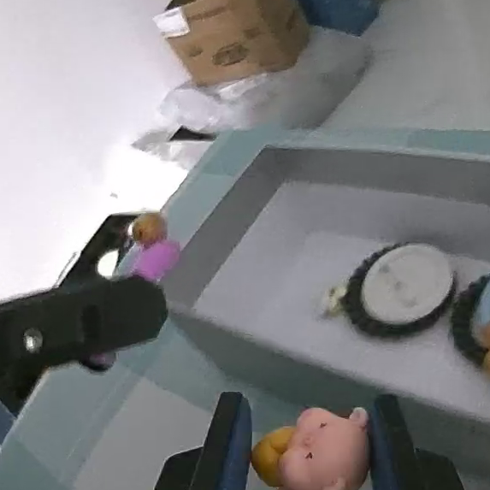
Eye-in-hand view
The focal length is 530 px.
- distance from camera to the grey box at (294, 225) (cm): 27.9
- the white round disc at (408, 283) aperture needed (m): 0.043
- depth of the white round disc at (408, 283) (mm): 232
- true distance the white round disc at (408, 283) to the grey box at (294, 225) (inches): 3.0
